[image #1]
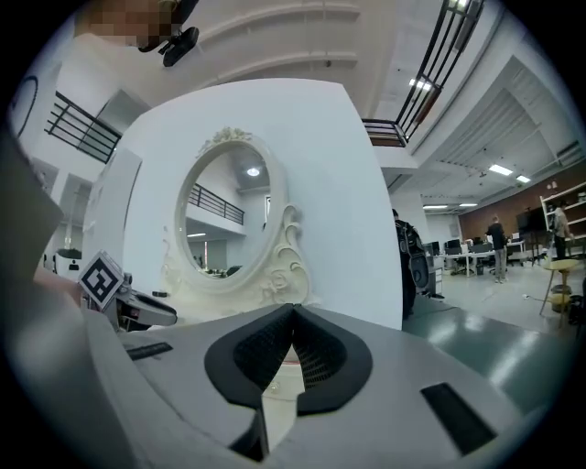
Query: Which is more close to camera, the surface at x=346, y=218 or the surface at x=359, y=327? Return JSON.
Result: {"value": "surface at x=359, y=327"}
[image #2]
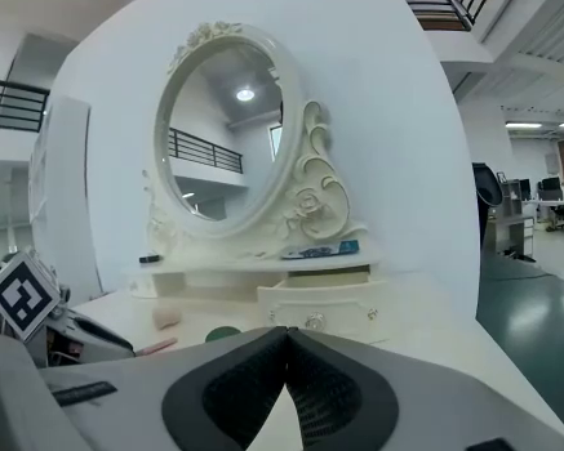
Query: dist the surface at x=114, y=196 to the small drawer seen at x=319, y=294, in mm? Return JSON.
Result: {"value_mm": 928}
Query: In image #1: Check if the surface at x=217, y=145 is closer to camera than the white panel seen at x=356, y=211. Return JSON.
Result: {"value": false}
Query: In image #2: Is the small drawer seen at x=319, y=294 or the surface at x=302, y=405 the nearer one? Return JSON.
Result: {"value": "surface at x=302, y=405"}
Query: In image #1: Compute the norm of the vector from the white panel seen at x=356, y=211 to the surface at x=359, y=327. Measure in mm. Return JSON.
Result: {"value_mm": 440}
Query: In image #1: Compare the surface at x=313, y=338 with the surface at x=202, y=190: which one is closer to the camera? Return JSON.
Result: {"value": "surface at x=313, y=338"}
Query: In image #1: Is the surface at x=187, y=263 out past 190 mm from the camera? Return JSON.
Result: {"value": true}
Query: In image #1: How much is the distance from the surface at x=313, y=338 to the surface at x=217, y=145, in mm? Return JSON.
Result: {"value_mm": 738}
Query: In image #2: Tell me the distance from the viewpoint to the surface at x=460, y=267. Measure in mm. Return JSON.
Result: {"value_mm": 361}
